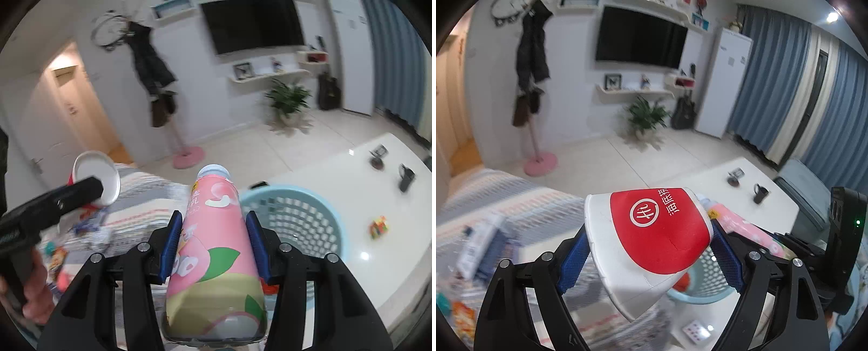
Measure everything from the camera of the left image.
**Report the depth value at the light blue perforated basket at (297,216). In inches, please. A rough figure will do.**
14 in

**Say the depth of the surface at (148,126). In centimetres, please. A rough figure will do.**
168 cm

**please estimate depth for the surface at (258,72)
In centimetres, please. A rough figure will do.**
150 cm

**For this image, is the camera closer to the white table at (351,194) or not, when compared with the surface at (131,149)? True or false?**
true

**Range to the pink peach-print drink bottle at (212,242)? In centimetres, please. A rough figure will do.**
8 cm

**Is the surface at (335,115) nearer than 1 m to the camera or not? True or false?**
false

